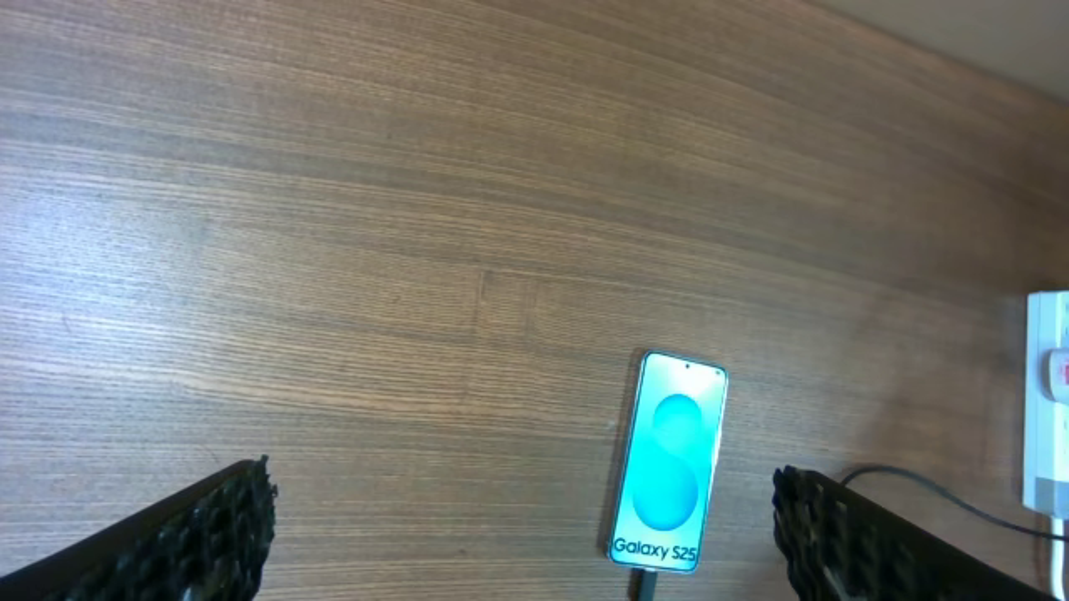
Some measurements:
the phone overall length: 5.8 inches
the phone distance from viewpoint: 15.3 inches
